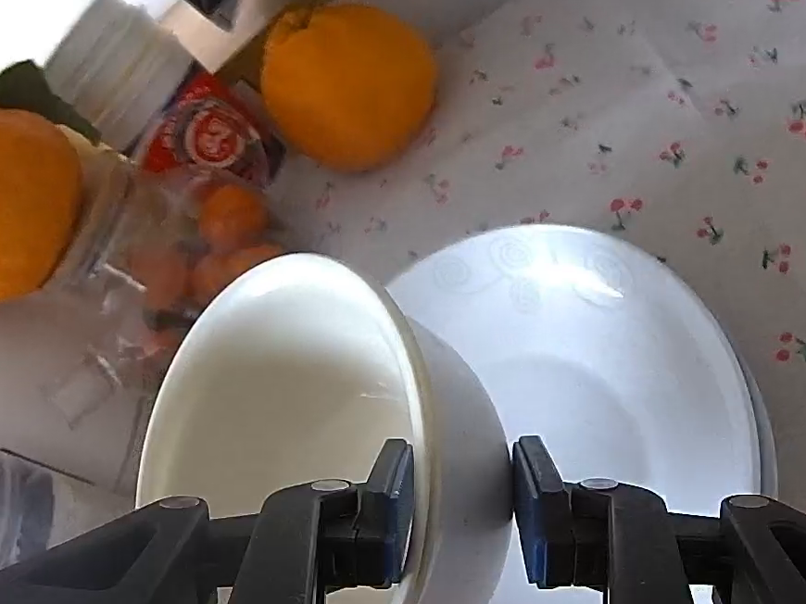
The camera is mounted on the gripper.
Q1. With the gripper opened to 0.15 metres, will the large orange at (347, 74) fit between the fingers? True or false?
A1. true

Q2. I want the one farther from the camera, the larger white plate at (595, 354) or the large orange at (347, 74).
A2. Of the larger white plate at (595, 354) and the large orange at (347, 74), the one farther from the camera is the large orange.

